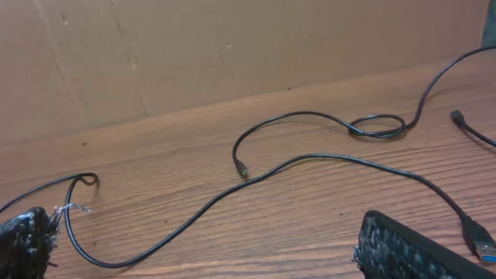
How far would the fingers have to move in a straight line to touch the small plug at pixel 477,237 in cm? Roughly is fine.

Approximately 28 cm

